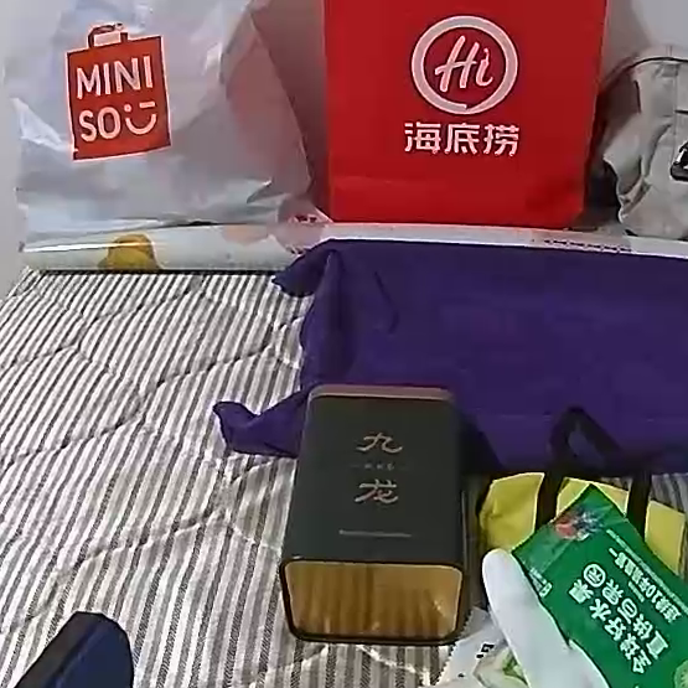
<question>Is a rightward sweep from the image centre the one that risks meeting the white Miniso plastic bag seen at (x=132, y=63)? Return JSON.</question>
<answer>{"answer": "no"}</answer>
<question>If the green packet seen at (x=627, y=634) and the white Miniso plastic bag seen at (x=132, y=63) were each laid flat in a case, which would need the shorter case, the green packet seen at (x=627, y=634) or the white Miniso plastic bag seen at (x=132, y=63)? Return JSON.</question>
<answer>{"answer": "the green packet"}</answer>
